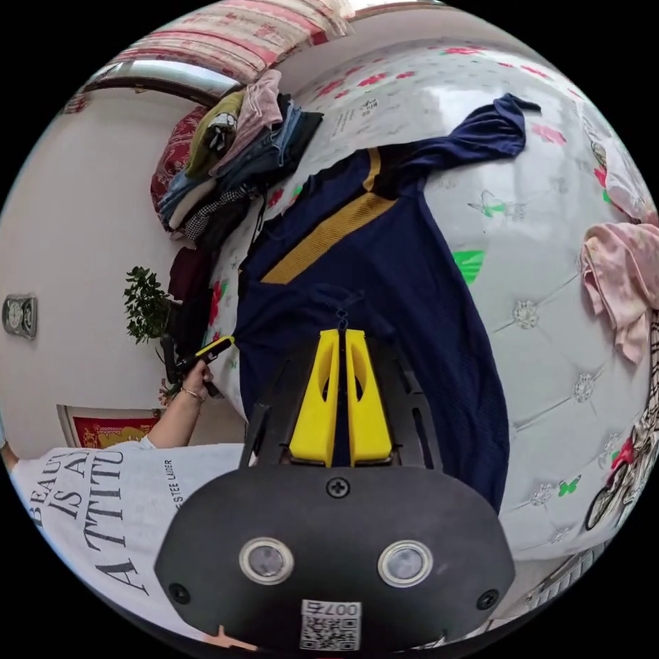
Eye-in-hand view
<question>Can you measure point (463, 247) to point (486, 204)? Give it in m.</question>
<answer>0.077 metres</answer>
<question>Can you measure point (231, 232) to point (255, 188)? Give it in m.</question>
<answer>0.231 metres</answer>
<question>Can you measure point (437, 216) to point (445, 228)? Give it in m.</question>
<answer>0.025 metres</answer>
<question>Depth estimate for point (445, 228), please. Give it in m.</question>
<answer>0.203 metres</answer>
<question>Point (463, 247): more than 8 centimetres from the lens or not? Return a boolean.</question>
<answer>true</answer>
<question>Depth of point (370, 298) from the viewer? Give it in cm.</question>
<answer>25.7 centimetres</answer>
